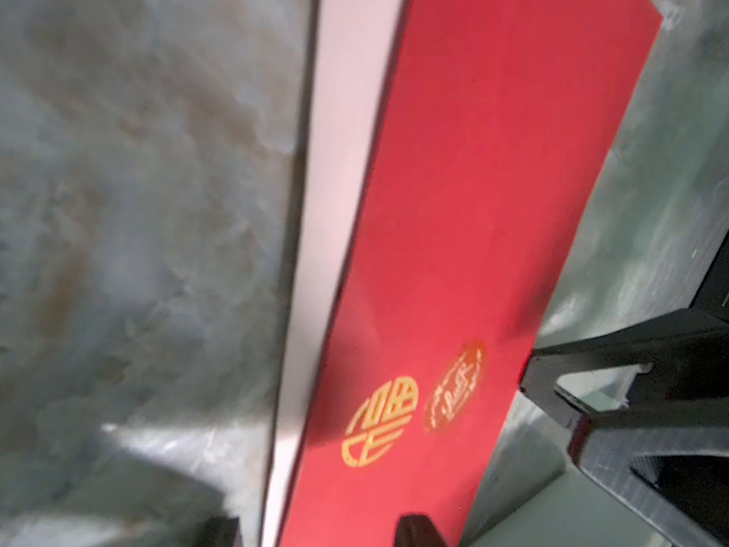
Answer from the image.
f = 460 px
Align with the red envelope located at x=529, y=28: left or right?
Right

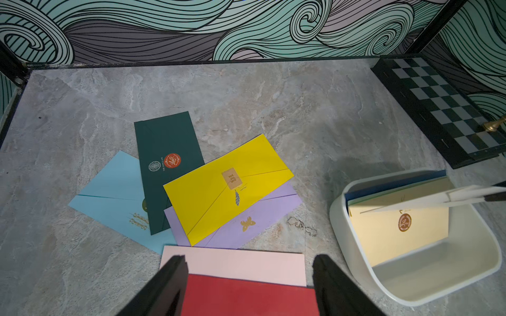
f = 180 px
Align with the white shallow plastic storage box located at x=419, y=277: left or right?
Right

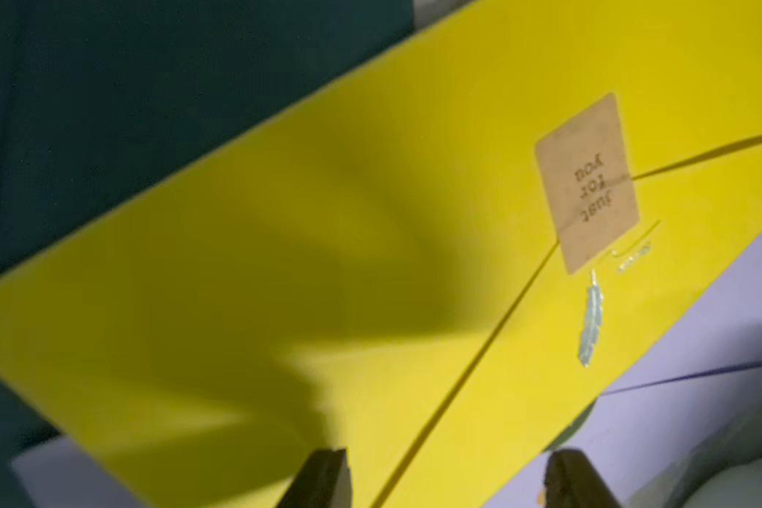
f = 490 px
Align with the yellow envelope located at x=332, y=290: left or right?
Left

